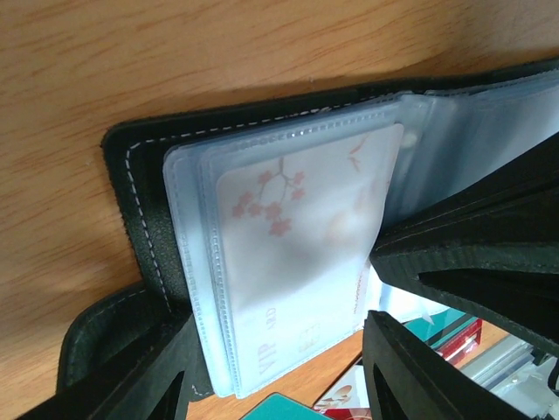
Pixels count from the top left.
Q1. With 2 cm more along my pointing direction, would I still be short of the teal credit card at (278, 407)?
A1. Yes

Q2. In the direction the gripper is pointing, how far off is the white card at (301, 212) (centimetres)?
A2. About 0.6 cm, forward only.

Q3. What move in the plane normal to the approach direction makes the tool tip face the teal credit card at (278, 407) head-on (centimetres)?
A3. Adjust 0.1 cm to the left and 8.5 cm down.

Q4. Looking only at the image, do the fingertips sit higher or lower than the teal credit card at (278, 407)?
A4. The fingertips are higher in the image.

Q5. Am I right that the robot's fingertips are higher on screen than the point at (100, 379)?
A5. Yes.

